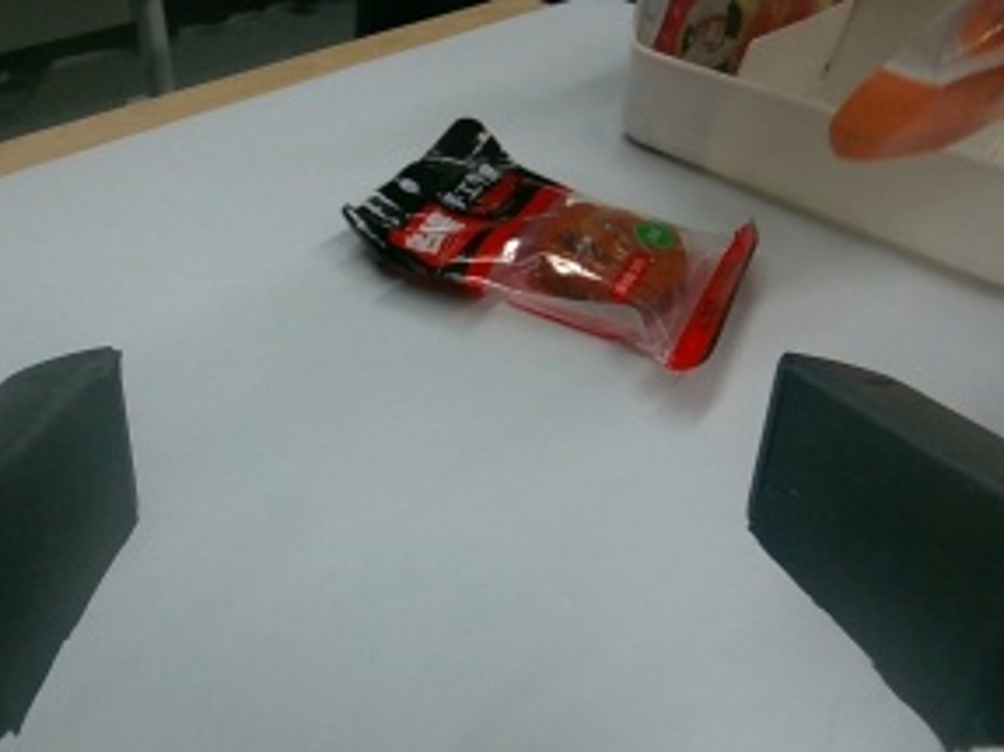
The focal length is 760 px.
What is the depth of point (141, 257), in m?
0.31
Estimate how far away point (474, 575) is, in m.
0.21
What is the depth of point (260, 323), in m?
0.28
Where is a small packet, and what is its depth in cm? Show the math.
Pixel: (484, 229)
Edge pixels: (396, 179), (730, 305)
Apparent span = sqrt((730 - 396)^2 + (305 - 179)^2) = 357 px
Actual span: about 15.1 cm
Depth = focal length * actual span / apparent span = 760 * 15.1 / 357 = 32.1 cm
